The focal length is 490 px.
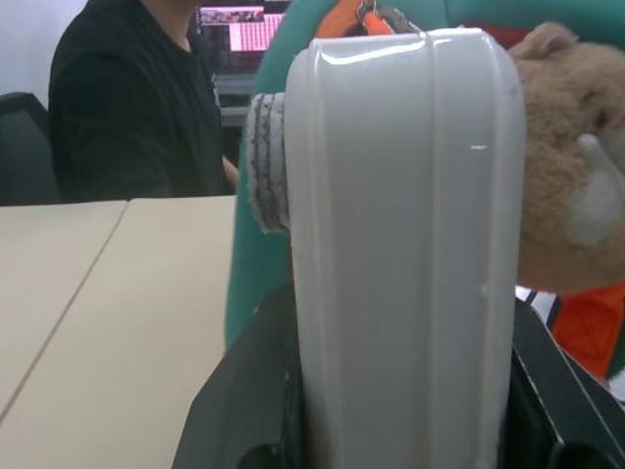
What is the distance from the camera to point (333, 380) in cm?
6.0

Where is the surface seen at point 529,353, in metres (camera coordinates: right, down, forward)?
(0.029, 0.016, 0.064)

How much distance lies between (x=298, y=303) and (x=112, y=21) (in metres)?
0.900

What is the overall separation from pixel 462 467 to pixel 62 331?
1.405 feet

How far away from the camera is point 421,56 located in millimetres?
61

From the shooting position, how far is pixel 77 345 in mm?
398

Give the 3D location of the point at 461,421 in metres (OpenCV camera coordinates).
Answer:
(0.018, 0.023, 0.059)

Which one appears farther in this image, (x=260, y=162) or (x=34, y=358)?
(x=34, y=358)

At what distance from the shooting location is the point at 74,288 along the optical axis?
473 millimetres

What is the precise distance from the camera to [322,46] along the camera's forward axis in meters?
0.065

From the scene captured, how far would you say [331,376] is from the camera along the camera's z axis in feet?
0.196

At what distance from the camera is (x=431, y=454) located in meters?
0.060

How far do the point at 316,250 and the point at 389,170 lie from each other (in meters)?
0.013

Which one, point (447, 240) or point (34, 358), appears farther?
point (34, 358)

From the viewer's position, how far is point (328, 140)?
0.060 m

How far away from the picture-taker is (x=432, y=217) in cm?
5.9

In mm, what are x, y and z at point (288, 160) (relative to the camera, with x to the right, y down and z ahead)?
(-3, -9, 63)

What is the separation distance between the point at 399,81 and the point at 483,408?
42 millimetres

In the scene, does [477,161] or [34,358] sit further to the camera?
[34,358]

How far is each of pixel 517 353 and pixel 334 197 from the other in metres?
0.033
